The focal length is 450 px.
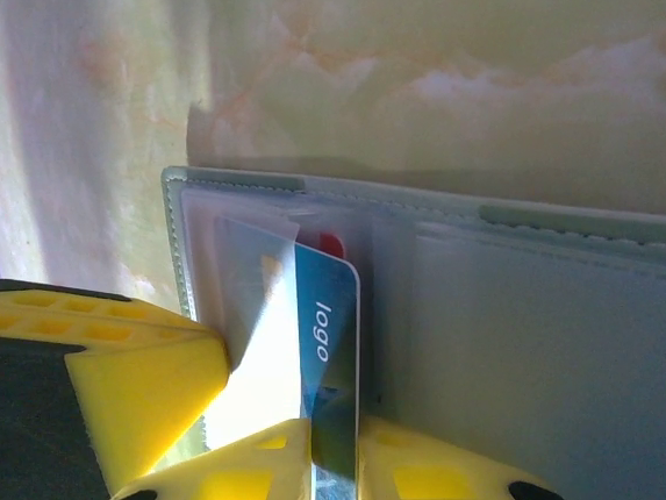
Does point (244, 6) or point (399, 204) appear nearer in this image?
point (399, 204)

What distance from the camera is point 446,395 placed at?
0.085 metres

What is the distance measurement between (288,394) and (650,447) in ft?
0.242

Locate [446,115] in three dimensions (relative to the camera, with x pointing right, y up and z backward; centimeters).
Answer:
(1.9, 2.2, -7.5)

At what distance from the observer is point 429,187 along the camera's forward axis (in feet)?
0.262

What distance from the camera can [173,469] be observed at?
69mm

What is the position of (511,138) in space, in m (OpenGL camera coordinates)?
(0.027, 0.017, -0.068)

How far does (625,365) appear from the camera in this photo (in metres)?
0.062

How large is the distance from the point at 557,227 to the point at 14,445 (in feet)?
0.356

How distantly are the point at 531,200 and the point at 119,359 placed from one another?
0.087 metres

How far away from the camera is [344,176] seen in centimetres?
9.3

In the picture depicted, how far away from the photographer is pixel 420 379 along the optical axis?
8.8 centimetres

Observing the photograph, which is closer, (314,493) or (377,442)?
(377,442)

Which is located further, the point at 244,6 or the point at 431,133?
the point at 244,6

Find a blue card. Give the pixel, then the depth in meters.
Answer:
[329, 331], 0.087 meters

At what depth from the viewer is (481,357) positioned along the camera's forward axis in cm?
7.8

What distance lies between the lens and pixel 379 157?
8.6cm

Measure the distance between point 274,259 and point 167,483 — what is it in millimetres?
49
